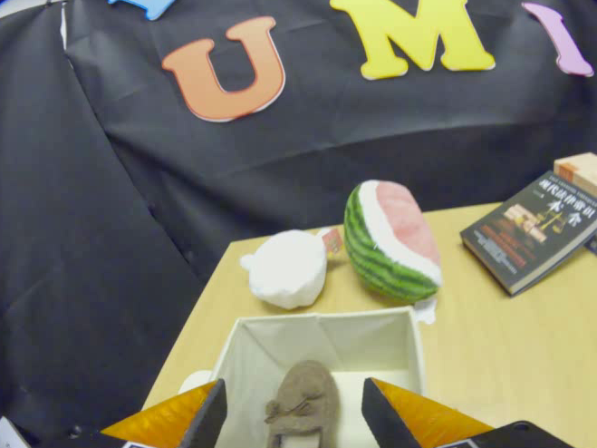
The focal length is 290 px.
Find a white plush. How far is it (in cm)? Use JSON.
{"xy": [286, 263], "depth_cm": 47.3}
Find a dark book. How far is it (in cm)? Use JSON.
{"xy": [524, 238], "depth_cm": 39.4}
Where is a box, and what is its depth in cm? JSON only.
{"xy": [362, 343], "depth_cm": 30.7}
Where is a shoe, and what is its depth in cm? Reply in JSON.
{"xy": [303, 408], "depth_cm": 30.1}
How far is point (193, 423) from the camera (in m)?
0.093
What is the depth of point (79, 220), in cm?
65.8
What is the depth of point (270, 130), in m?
0.679
